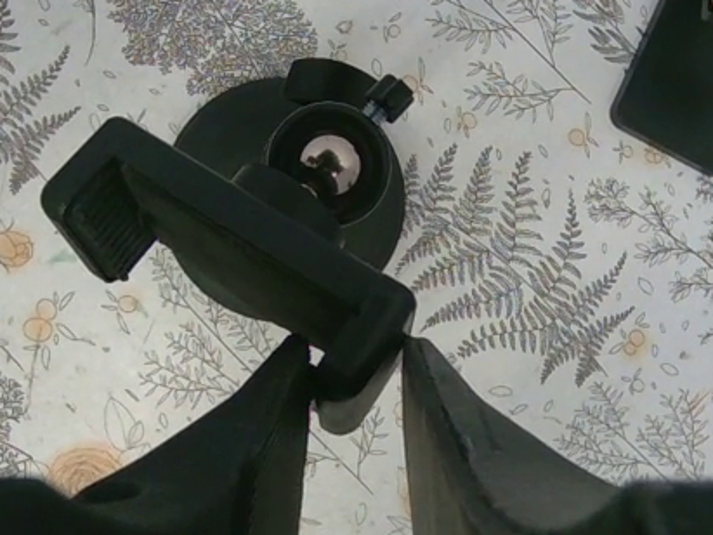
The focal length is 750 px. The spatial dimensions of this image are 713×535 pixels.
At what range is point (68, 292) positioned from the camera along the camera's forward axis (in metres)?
0.346

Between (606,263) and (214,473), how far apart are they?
1.086 ft

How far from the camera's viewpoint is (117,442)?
13.85 inches

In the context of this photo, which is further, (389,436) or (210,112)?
(389,436)

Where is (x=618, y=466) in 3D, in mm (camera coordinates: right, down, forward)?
(134, 102, 384)

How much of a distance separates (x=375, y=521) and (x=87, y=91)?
0.807ft

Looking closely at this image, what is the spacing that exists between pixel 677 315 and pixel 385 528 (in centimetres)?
18.4

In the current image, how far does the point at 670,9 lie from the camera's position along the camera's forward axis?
37.2 cm

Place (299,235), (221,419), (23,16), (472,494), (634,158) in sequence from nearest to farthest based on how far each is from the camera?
1. (472,494)
2. (221,419)
3. (299,235)
4. (23,16)
5. (634,158)

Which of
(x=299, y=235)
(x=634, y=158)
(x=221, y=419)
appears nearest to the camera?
(x=221, y=419)

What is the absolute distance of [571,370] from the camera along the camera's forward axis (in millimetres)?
379

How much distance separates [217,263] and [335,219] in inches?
1.01

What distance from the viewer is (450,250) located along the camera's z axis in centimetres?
36.8

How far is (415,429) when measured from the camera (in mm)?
123

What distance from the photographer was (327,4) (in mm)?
356

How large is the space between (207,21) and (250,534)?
31.2 cm

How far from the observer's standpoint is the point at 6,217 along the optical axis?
34.1 centimetres

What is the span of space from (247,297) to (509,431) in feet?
0.237

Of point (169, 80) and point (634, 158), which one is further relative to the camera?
point (634, 158)

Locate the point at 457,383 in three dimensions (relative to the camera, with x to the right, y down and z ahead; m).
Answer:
(0.015, 0.018, 0.114)

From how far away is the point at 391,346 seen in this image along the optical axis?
5.30 inches

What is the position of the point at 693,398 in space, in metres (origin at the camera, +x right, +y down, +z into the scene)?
(0.175, 0.068, 0.388)

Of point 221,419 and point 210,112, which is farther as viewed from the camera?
point 210,112
